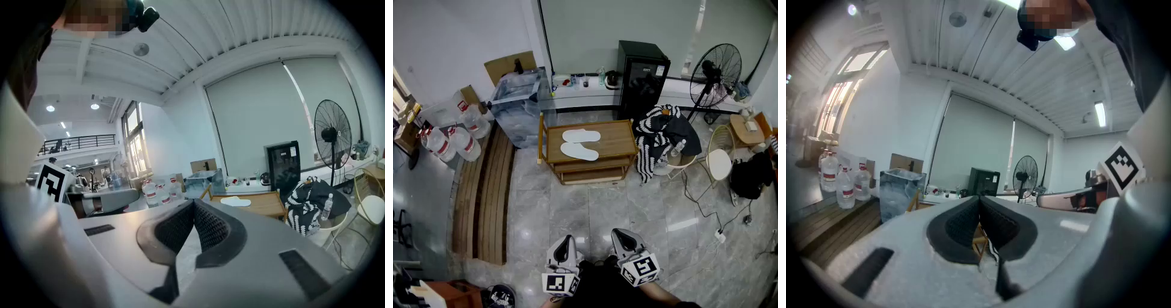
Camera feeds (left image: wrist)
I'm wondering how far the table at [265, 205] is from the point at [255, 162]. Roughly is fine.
approximately 114 centimeters
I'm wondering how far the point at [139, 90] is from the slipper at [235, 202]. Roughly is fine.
approximately 279 centimeters
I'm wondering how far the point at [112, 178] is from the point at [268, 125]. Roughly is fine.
approximately 696 centimeters
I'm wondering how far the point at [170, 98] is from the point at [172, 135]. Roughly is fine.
approximately 101 centimeters
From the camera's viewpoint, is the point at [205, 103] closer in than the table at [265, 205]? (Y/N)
N
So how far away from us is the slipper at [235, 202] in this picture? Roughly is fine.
approximately 74 centimeters
